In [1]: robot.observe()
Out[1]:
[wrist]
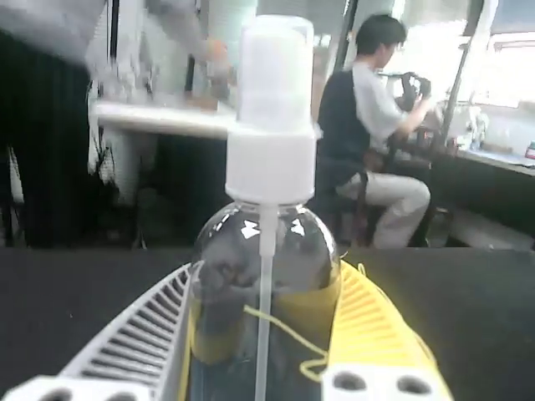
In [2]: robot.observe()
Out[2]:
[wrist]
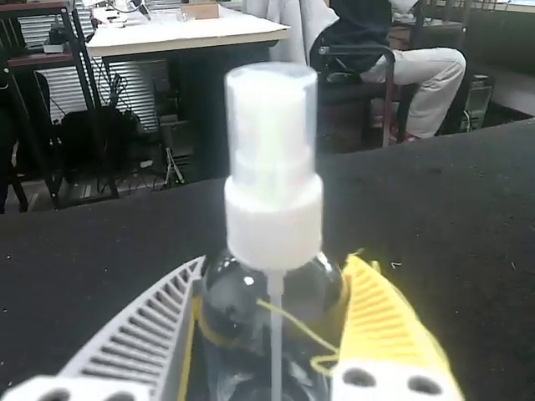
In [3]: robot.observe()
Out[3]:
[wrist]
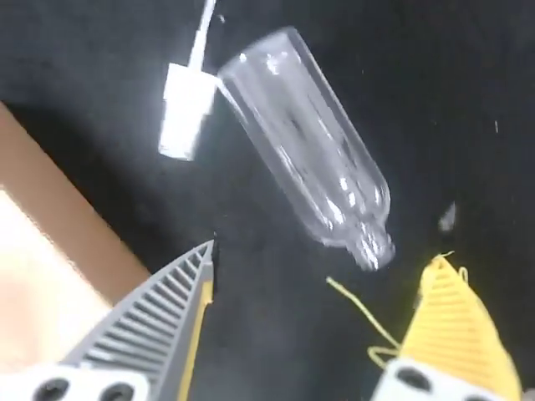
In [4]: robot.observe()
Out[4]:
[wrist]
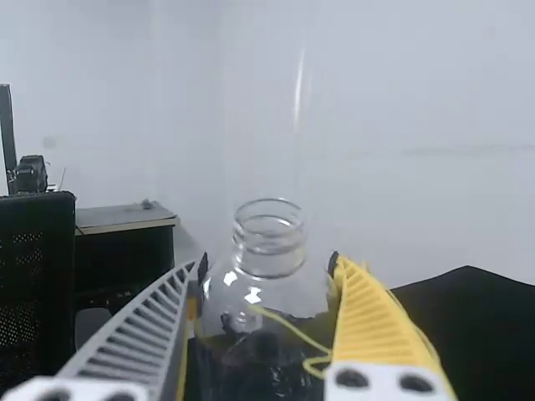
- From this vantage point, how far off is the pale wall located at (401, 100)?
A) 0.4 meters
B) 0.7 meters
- B)
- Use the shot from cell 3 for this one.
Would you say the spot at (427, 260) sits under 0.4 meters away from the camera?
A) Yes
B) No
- A)
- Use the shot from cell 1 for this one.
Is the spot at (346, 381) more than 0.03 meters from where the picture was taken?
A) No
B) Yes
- B)
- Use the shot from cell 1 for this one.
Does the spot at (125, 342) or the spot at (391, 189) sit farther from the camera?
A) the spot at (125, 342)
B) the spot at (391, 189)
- B)
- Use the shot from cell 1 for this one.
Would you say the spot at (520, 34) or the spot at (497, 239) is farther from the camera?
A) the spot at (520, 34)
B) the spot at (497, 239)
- A)
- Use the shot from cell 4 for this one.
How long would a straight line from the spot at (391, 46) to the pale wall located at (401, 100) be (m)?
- 0.1 meters.
